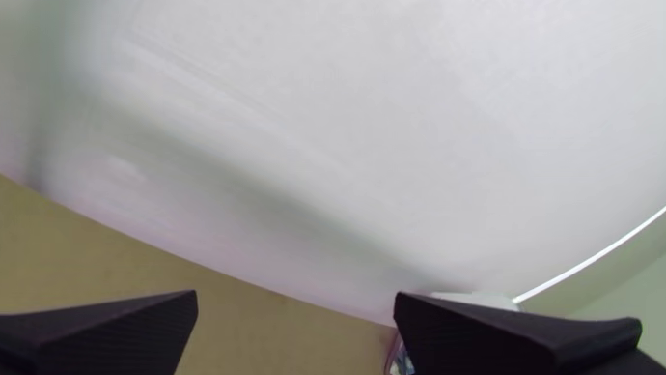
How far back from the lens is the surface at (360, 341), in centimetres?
65.0 cm

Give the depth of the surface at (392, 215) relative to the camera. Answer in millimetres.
566 mm

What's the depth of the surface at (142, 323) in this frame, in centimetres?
6.5 cm

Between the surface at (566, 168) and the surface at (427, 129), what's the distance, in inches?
13.1 in

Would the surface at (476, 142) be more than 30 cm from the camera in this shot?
yes

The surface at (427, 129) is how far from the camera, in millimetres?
432 mm

